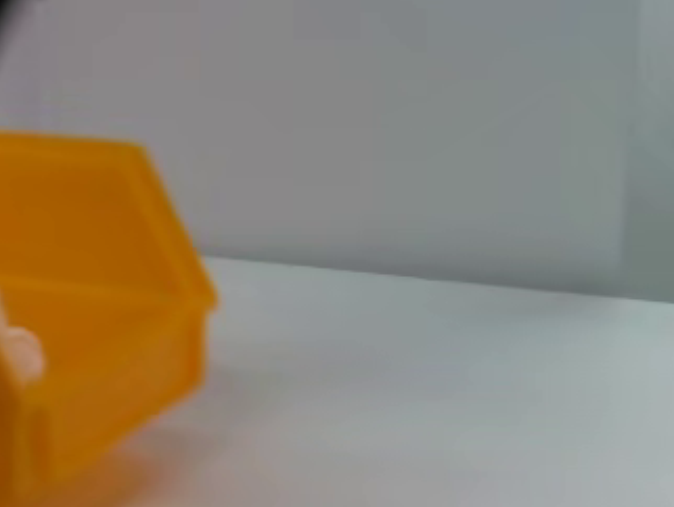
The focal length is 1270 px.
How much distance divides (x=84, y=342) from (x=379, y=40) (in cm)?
36.8

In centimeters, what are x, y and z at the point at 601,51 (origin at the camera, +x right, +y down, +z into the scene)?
(16.7, -12.8, 79.3)

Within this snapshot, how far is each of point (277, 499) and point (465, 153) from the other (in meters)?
0.391

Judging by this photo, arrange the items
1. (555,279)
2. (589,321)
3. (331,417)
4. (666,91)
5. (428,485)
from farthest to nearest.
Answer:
1. (666,91)
2. (555,279)
3. (589,321)
4. (331,417)
5. (428,485)

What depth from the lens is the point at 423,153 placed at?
83.6 centimetres

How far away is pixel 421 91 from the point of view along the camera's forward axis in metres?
0.828

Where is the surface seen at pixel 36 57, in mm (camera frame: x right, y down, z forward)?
(-206, -135, 889)

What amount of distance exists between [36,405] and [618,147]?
1.619ft

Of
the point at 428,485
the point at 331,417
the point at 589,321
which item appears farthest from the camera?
the point at 589,321

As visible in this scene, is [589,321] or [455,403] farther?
[589,321]

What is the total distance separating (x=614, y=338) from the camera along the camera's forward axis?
27.66 inches

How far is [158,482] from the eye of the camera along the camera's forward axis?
0.501 metres

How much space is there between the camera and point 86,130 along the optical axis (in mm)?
895

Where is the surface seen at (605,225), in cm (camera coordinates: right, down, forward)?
(17.3, -1.8, 81.5)

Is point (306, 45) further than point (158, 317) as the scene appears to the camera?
Yes

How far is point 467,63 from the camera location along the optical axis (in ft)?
2.679

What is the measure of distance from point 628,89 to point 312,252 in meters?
0.238

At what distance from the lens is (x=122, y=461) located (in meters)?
0.519

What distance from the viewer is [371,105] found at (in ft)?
2.752

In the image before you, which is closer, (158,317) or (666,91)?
(158,317)

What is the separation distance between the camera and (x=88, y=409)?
0.439 meters

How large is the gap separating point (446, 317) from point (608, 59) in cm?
19.9

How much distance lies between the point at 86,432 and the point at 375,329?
0.293 metres
